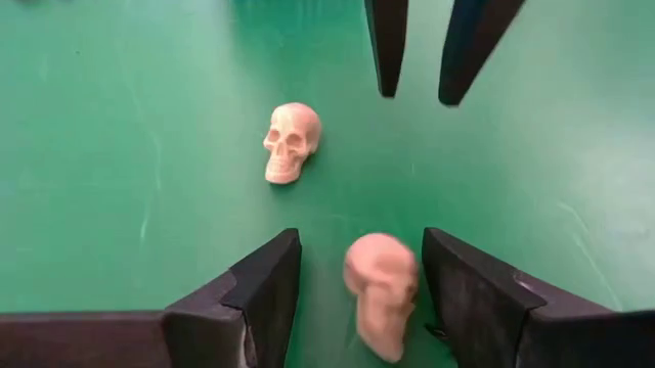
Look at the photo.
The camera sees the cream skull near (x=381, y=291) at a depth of 9.7 cm.
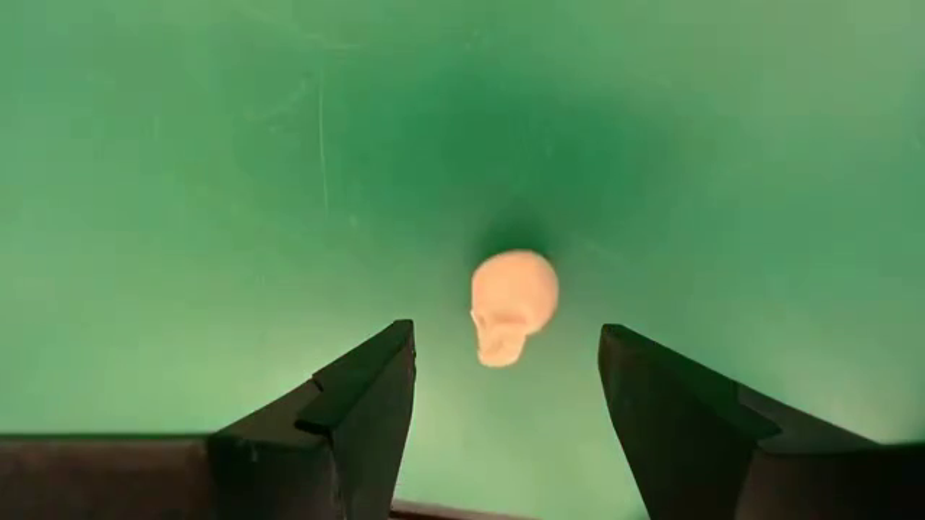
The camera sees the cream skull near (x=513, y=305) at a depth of 11.6 cm.
